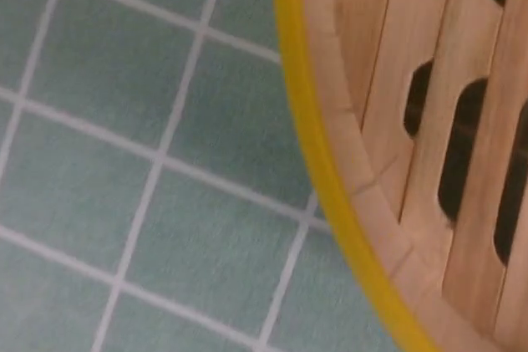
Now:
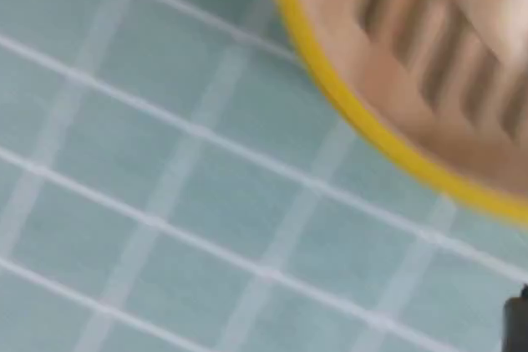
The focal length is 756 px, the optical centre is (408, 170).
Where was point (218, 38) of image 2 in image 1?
[274, 219]
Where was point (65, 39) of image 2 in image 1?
[102, 230]
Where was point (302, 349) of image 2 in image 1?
out of view
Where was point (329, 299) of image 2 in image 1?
out of view
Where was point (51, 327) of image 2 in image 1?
out of view
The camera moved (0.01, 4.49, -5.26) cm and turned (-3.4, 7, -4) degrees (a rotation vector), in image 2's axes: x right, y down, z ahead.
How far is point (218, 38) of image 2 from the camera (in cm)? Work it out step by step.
In image 1: (274, 219)
Lens distortion: small
Without the rotation = (274, 219) rotated by (3.4, -7, 4) degrees = (175, 162)
Shift in y = 162 - 38 = 124 px
Pixels from centre = 162 - 170 = -8 px
Depth = (focal length * move down - pixels from centre * move ahead) / shift = (756 * 4.49 - (-8) * (-5.26)) / 124 = (3394.44 - 42.08) / 124 = 3352.36 / 124 = 27.0 cm
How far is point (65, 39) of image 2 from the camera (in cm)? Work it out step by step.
In image 1: (102, 230)
Lens distortion: small
Without the rotation = (102, 230) rotated by (3.4, -7, 4) degrees = (-13, 161)
Shift in y = 161 - 39 = 122 px
Pixels from centre = 161 - 170 = -9 px
Depth = (focal length * move down - pixels from centre * move ahead) / shift = (756 * 4.49 - (-9) * (-5.26)) / 122 = (3394.44 - 47.34) / 122 = 3347.1 / 122 = 27.4 cm
